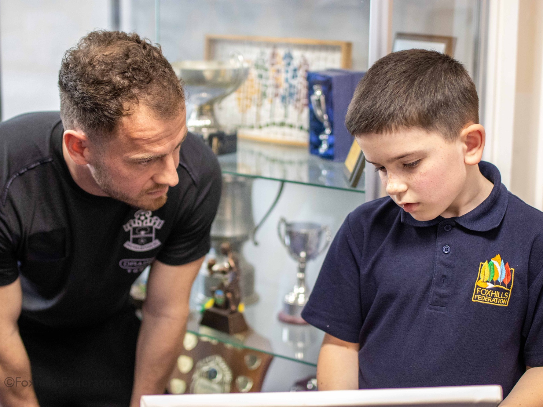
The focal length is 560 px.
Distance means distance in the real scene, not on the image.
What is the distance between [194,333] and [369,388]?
2.48 feet

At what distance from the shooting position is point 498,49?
1149 millimetres

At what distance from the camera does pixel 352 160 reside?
1279mm

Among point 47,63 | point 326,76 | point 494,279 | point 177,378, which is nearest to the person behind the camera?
point 494,279

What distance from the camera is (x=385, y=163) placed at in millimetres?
848

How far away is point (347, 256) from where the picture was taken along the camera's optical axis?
101 cm

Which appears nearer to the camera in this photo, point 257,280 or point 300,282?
point 300,282

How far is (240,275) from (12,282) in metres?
0.68

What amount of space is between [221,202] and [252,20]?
22.4 inches

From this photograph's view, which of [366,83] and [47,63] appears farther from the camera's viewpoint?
[47,63]

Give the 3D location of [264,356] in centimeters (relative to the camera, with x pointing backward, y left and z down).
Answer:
(-158, 2, 43)

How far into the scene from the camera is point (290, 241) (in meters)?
1.52

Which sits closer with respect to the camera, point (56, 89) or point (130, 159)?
point (130, 159)

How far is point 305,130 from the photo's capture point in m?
1.62

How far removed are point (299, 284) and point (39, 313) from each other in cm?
66

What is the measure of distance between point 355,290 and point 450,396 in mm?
453

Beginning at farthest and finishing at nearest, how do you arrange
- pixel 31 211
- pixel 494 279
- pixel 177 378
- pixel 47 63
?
pixel 47 63 → pixel 177 378 → pixel 31 211 → pixel 494 279

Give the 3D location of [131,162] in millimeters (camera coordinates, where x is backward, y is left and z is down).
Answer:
(-1017, 252, -73)

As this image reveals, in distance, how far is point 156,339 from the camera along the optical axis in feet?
4.37

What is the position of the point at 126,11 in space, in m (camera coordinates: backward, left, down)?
(-2.12, 0.54, -0.72)

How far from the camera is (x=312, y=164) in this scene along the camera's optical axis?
4.86ft

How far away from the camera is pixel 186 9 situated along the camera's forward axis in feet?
6.01

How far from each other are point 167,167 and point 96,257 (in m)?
0.34
